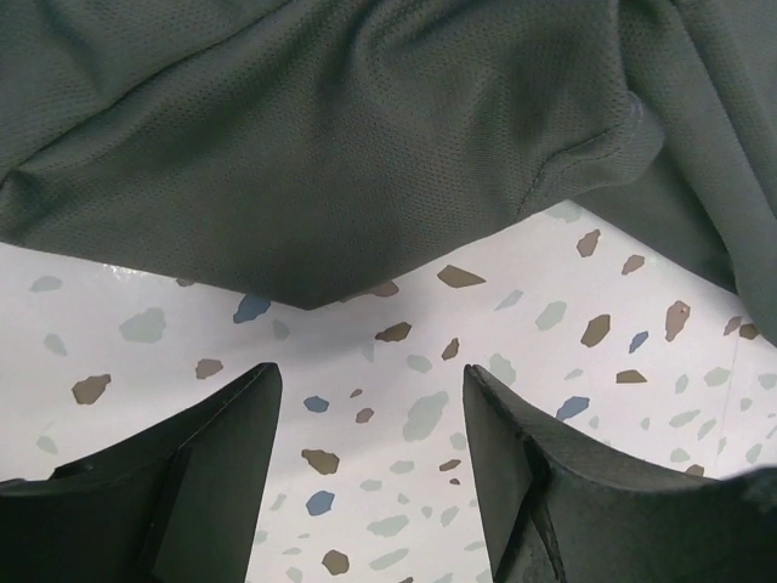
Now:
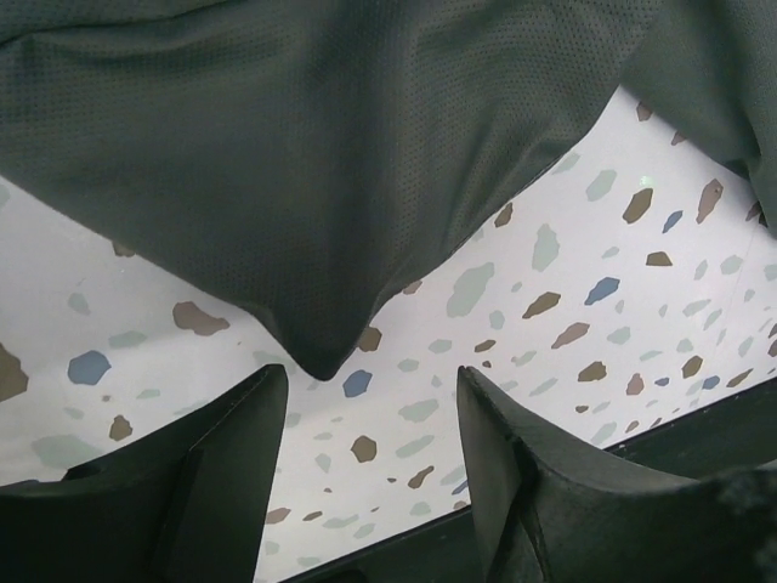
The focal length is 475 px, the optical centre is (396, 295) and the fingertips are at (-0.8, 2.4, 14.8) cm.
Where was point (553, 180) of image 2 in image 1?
[497, 316]
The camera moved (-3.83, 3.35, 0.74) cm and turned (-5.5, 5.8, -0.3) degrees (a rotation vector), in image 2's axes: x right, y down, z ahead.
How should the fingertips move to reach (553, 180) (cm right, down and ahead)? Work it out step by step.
Same point in image 1: (497, 316)
Lens distortion: small
Without the rotation = (497, 316) rotated by (5.5, -5.8, 0.3) degrees = (448, 271)
Shift in x = 448 - 553 = -105 px
Pixels from centre = 448 - 396 = 52 px
Depth = (focal length * move right - pixels from centre * move ahead) / shift = (475 * (-3.83) - 52 * 0.74) / (-105) = (-1819.25 - 38.48) / (-105) = -1857.73 / (-105) = 17.7 cm
Right of the camera = (x - centre x) * depth / focal length = (553 - 396) * 17.7 / 475 = 5.9 cm
Down from the camera = (y - centre y) * depth / focal length = (180 - 295) * 17.7 / 475 = -4.3 cm
Offset = (right, down, depth) - fingertips = (5.9, -4.3, 17.7) - (-0.8, 2.4, 14.8) = (6.7, -6.7, 2.9) cm
Would closing now pinch that exact spot? no
